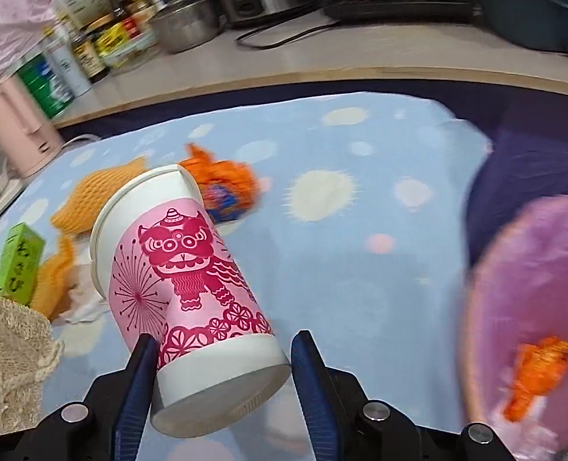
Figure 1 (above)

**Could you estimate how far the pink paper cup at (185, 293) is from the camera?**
Approximately 0.10 metres

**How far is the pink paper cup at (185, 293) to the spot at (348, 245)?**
Approximately 0.19 metres

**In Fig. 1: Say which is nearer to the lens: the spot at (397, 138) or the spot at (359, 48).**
The spot at (397, 138)

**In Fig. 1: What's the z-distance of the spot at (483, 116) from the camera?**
Approximately 0.48 metres

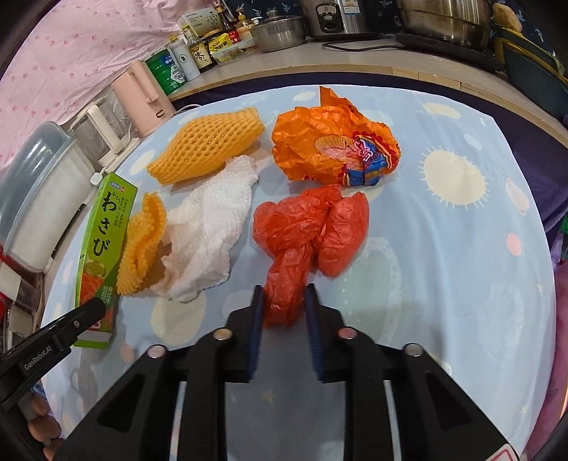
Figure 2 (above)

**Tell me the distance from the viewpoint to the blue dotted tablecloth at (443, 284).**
Approximately 0.11 metres

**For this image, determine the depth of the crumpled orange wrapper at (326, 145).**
Approximately 0.13 metres

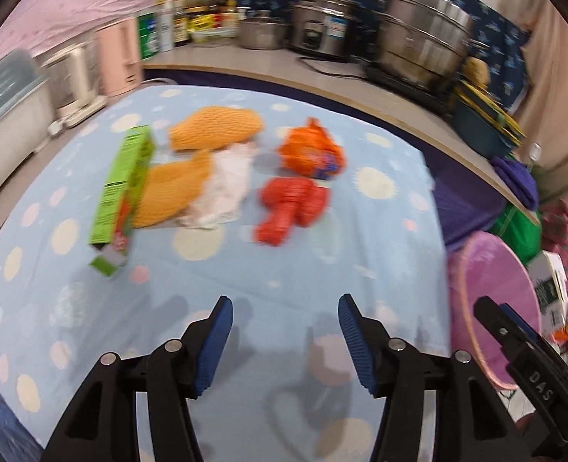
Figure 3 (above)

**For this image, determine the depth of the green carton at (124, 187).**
Approximately 0.18 metres

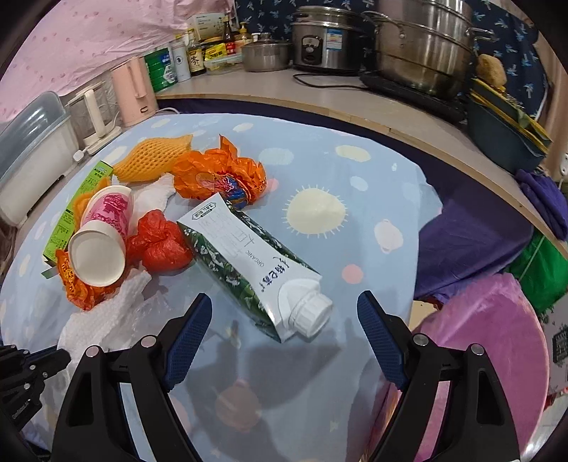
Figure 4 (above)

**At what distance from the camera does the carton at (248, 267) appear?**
Approximately 0.14 metres

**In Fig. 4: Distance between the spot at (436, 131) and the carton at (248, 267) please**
Approximately 0.43 metres

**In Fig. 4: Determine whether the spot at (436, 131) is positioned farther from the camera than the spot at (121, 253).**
Yep

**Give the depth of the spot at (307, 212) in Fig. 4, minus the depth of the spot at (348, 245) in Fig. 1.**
-0.05 metres

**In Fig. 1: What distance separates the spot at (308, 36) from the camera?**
Approximately 0.59 metres

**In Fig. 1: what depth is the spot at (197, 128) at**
Approximately 0.48 metres

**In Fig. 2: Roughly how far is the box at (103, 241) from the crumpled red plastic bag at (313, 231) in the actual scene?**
Approximately 0.17 metres

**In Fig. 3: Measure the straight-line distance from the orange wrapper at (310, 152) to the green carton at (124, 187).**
Approximately 0.20 metres

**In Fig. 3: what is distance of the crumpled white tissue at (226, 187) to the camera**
Approximately 0.24 metres

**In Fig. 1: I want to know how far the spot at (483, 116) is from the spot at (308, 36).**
Approximately 0.33 metres

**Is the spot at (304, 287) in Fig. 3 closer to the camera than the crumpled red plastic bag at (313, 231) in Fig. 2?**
Nope

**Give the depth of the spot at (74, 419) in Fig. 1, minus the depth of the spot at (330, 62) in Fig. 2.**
-0.24 metres

